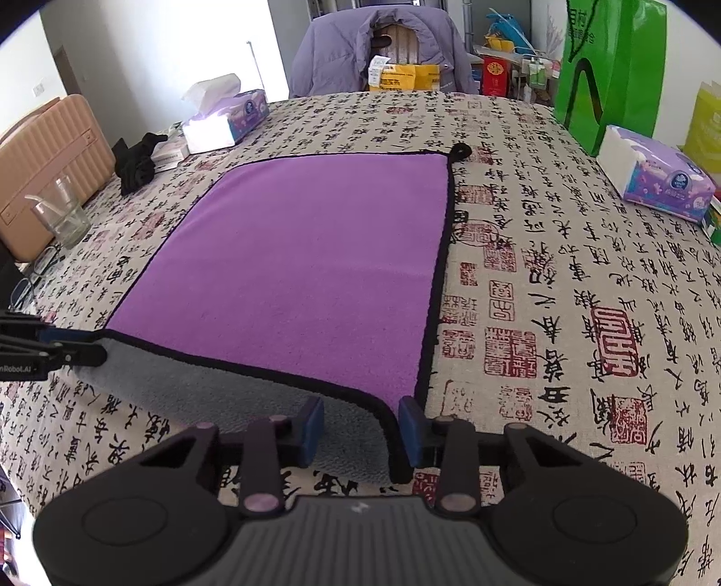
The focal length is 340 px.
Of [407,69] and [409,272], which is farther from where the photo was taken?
[407,69]

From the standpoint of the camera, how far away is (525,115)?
1.387 feet

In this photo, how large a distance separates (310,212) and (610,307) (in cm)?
26.9

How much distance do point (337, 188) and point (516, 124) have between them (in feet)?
1.039

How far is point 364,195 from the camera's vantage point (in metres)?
0.302

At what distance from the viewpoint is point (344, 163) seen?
0.346 m

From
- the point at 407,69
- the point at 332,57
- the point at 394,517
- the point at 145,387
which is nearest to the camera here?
the point at 394,517

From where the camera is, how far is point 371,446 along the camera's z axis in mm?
160

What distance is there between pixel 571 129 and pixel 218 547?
0.583 metres

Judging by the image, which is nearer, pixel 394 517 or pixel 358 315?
pixel 394 517

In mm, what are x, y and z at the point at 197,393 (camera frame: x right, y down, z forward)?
(-105, 44, 194)

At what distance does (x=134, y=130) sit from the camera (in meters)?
2.709

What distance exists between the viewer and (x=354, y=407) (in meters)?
0.174

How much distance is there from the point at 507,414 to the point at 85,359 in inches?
12.41

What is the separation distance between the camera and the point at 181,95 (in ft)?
7.739

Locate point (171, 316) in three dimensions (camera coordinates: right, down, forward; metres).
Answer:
(-0.157, -0.007, 0.246)

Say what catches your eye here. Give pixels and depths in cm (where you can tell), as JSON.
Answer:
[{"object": "tissue box", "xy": [663, 185]}, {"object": "glass beaker", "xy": [61, 212]}, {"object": "grey underside", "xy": [216, 388], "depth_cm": 19.3}, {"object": "green paper bag", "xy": [609, 72]}]

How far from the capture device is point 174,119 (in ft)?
8.530
